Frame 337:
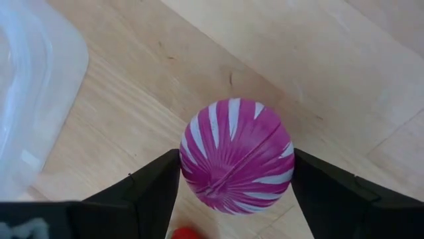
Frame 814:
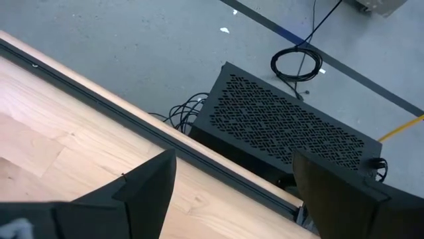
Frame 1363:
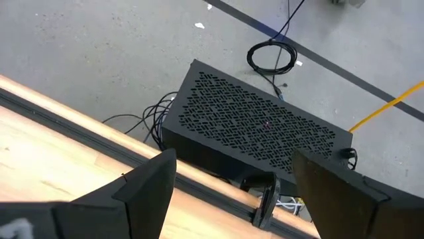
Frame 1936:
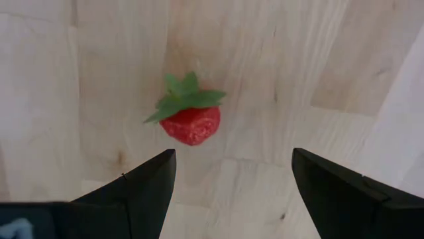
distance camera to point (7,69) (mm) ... 118
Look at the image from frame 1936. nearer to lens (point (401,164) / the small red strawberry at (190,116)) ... small red strawberry at (190,116)
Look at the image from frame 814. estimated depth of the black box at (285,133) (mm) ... 671
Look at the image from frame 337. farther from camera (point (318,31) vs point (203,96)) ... point (203,96)
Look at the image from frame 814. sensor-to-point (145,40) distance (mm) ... 1320
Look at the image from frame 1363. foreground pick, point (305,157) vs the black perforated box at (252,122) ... point (305,157)
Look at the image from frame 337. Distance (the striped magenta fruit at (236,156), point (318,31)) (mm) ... 70
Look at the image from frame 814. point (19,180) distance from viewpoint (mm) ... 277
